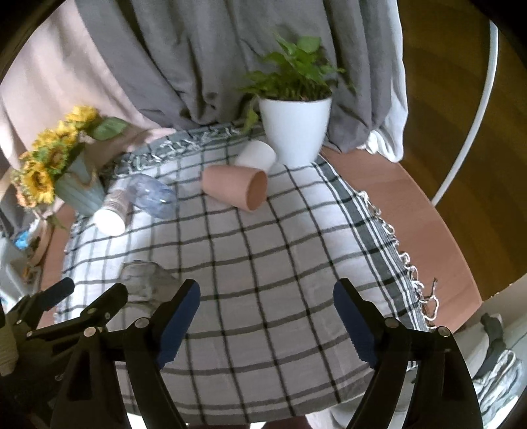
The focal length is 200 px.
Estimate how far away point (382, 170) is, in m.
0.404
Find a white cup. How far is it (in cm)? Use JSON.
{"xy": [259, 155], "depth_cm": 35.8}
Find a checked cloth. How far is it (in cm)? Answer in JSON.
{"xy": [267, 349], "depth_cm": 22.3}
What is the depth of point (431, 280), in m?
0.246
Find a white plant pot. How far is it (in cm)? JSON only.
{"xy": [295, 127], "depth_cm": 32.6}
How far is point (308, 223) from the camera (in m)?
0.327
